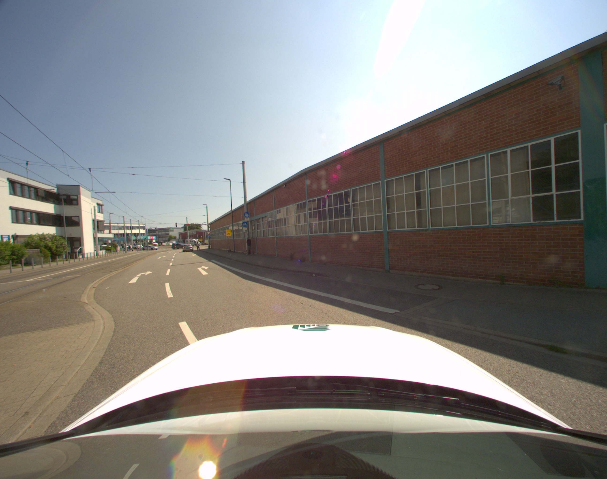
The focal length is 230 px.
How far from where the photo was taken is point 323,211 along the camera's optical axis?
42.7 ft

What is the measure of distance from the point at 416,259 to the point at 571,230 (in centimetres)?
370

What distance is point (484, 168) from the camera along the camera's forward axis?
20.9ft

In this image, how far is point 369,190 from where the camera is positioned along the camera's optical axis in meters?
9.87

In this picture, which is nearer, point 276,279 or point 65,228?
point 276,279

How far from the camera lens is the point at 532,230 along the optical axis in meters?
5.65

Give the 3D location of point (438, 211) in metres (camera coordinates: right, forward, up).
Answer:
(4.37, 7.59, 0.87)

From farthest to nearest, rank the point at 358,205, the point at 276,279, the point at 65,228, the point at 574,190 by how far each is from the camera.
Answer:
1. the point at 65,228
2. the point at 358,205
3. the point at 276,279
4. the point at 574,190

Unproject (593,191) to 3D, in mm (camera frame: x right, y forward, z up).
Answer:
(6109, 4864, 991)

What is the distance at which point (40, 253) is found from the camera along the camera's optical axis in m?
27.0

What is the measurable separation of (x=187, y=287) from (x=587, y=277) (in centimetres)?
1108

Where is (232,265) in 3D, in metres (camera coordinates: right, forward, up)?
(-5.04, 15.25, -1.81)

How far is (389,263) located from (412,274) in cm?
102

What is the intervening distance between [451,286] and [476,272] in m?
0.99

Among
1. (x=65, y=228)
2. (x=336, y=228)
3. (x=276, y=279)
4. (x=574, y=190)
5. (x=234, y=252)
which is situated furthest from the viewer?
(x=65, y=228)

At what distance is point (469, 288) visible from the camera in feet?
20.0

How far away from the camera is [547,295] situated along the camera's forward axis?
16.1ft

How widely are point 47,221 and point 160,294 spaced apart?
47022 mm

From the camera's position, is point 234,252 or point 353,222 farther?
point 234,252

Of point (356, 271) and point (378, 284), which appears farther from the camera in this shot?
point (356, 271)

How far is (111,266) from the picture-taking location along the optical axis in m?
17.9

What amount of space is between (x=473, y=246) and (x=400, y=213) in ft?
8.68

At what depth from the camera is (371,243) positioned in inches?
378
